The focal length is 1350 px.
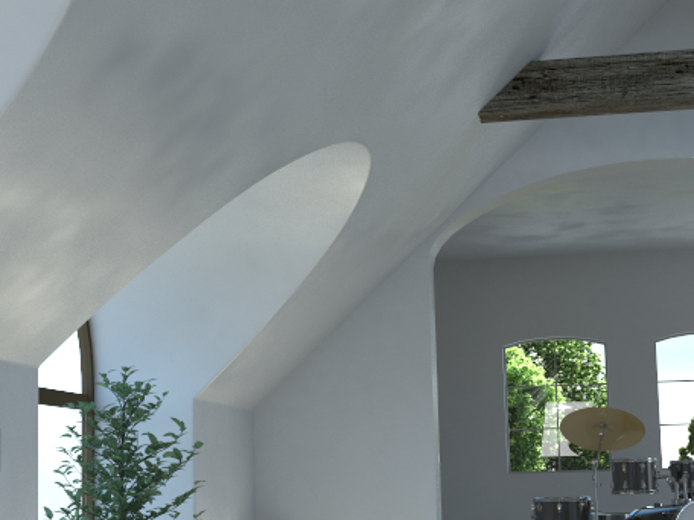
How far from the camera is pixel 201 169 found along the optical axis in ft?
14.3

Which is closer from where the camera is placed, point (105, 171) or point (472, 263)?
point (105, 171)

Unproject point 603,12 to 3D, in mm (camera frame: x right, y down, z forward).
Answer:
(1262, -1214, 6669)

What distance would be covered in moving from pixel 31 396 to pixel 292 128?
1275mm

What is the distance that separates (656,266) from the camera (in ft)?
40.7

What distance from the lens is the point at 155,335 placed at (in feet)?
21.2

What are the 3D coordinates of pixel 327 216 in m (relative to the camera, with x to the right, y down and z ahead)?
(-0.08, -0.19, 6.07)

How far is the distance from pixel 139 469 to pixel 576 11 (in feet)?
9.41

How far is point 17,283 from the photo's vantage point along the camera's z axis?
3982 millimetres

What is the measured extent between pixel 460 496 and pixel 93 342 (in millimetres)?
6538

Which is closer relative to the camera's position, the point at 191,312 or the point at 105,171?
the point at 105,171

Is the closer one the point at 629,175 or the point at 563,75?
the point at 563,75

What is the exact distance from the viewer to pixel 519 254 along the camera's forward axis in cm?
1246

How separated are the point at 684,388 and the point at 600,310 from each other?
3.41 ft

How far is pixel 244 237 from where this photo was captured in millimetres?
6208

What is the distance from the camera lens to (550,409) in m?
12.5

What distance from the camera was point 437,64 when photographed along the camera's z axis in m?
5.35

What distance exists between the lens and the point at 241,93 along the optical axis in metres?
4.15

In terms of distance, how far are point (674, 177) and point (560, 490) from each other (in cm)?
393

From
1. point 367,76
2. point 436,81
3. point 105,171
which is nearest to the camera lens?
point 105,171

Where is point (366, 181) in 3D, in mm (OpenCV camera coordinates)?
(83, -337, 5849)

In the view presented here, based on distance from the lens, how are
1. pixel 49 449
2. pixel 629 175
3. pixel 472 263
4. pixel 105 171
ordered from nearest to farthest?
pixel 105 171
pixel 49 449
pixel 629 175
pixel 472 263

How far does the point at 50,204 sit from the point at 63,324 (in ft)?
2.73
